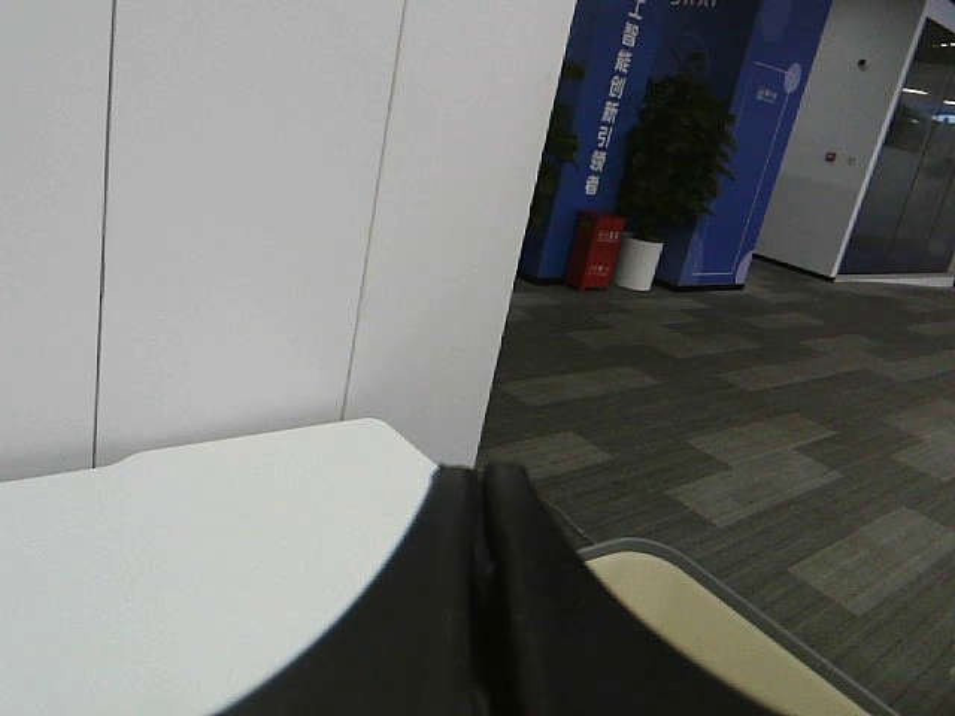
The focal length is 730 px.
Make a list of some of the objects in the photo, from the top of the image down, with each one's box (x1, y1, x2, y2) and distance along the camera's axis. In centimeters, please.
white partition panel: [97, 0, 401, 464], 103.1 cm
white partition panel: [0, 0, 112, 480], 84.6 cm
white partition panel: [346, 0, 574, 462], 128.0 cm
blue display panel: [519, 0, 831, 286], 565.8 cm
green potted plant: [615, 54, 736, 291], 537.0 cm
beige bin: [582, 540, 895, 716], 65.2 cm

